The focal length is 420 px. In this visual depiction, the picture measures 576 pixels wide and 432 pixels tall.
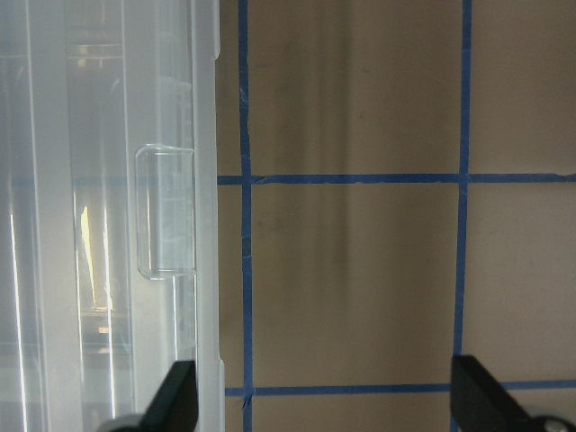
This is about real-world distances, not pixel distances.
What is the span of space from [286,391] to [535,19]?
49.0 cm

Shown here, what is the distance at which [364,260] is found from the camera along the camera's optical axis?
18.30 inches

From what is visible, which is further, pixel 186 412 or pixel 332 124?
pixel 332 124

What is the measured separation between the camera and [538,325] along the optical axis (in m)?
0.476

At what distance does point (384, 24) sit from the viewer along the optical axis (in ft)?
1.451

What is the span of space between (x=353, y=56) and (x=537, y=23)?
0.202m

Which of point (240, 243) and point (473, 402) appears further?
point (240, 243)

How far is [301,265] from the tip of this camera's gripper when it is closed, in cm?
30.4

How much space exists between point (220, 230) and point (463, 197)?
10.65 inches

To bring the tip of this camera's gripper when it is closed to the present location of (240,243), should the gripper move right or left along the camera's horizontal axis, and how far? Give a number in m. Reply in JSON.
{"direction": "left", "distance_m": 0.066}

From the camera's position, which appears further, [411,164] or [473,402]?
[411,164]

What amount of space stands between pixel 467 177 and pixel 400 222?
88 mm

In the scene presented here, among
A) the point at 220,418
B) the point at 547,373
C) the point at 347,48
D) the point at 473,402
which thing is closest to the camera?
the point at 473,402

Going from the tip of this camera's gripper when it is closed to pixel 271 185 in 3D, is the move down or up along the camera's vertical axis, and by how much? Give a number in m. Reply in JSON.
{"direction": "up", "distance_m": 0.090}

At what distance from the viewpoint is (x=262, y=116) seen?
44.8cm

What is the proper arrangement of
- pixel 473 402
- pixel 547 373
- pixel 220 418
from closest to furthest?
pixel 473 402
pixel 220 418
pixel 547 373

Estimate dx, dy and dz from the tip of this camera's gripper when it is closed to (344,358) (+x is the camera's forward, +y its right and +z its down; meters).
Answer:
(0.315, 0.050, 0.104)

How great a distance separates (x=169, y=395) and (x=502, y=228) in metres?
0.440

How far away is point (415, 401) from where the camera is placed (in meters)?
0.481

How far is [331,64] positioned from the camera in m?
0.445

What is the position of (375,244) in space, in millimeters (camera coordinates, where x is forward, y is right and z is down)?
(463, 95, 31)

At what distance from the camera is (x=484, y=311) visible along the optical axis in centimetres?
47.3

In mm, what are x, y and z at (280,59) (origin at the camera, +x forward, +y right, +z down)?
(443, -10, -165)

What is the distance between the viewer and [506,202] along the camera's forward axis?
1.518 feet

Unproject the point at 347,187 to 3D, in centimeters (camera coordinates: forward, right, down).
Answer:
(45.7, 6.3, -3.1)

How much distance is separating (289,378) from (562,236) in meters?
0.346

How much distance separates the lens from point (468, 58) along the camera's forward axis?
447 mm
